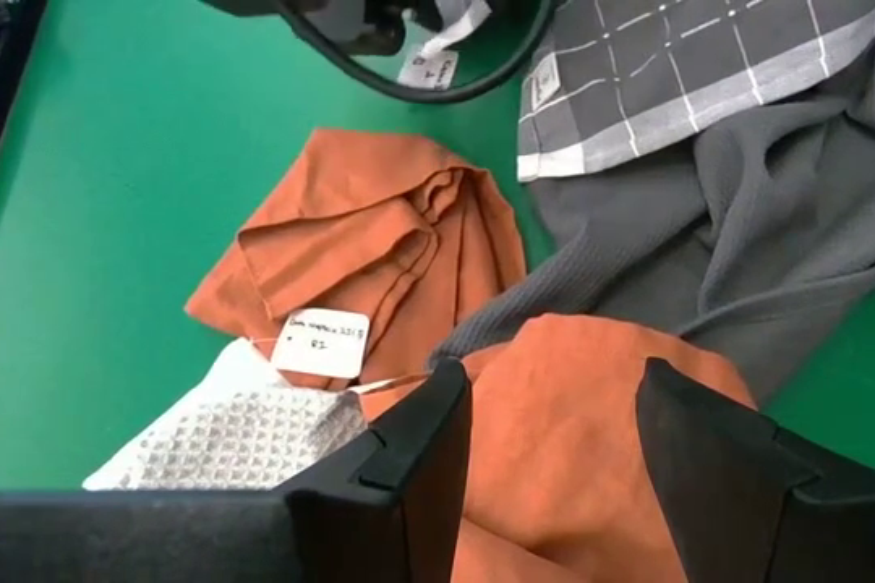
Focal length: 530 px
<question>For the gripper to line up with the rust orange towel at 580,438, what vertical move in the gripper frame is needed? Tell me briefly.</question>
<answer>Offset is 55 millimeters down.</answer>
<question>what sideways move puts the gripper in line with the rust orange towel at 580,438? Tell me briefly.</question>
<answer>Should be 17 millimeters to the right.</answer>
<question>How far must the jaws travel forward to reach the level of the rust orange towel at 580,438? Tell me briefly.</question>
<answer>61 millimeters ahead.</answer>
